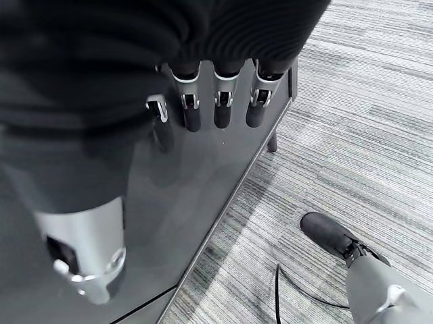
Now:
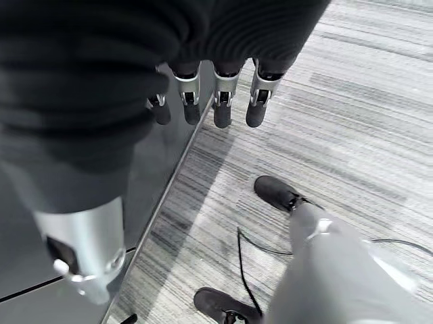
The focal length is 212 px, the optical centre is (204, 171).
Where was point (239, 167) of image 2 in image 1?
[283, 199]
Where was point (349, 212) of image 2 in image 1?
[416, 267]
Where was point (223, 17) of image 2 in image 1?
on the gripper
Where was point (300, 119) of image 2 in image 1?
[357, 153]
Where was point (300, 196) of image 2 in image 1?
[358, 243]
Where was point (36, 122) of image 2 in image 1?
on the gripper
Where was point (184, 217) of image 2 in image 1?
[218, 246]
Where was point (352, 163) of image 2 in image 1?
[420, 208]
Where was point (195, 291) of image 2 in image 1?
out of view
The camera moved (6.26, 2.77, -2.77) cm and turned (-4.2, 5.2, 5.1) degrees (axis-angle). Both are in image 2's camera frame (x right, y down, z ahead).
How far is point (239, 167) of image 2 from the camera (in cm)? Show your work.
Same point in image 1: (283, 199)
Lens distortion: small
Corrected for the turn = (283, 199) rotated by (4.2, -5.2, -5.1) degrees = (263, 177)
Parallax in x = 263 − 239 = 24 px
Pixels from centre = 263 − 204 = 59 px
Depth = (focal length × move right − pixels from centre × move ahead) / parallax = (212 × 6.26 − 59 × (-2.77)) / 24 = (1327.12 − (-163.43)) / 24 = 1490.55 / 24 = 62.1 cm
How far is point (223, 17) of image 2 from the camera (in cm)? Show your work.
Same point in image 1: it moves with the camera, so can't triangulate
Depth ≈ 5.5 cm
